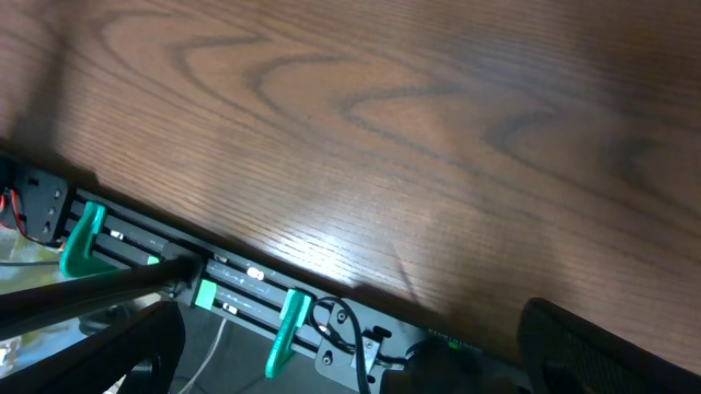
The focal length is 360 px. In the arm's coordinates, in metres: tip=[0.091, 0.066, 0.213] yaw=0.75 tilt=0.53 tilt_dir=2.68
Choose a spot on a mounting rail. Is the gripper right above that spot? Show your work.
Mounting rail: pixel (220, 289)
Going straight down, the gripper lands at: (399, 251)
Error right in the picture ≈ -0.162 m
Error up in the picture ≈ -0.039 m
Picture right, in the arm's axes = (cos(yaw), sin(yaw)) = (cos(0.75), sin(0.75)) = (0.732, 0.682)
Picture up, in the arm's axes = (-sin(yaw), cos(yaw)) = (-0.682, 0.732)
Move = error right · picture right + error up · picture up = -0.162 · (0.732, 0.682) + (-0.039) · (-0.682, 0.732) = (-0.092, -0.139) m
Goal = tip + move = (0.091, 0.066) + (-0.092, -0.139) = (-0.001, -0.073) m
Length of the move = √((-0.092)² + (-0.139)²) = 0.167 m
Lined up (within 0.02 m)? 0.167 ≥ 0.02, so no
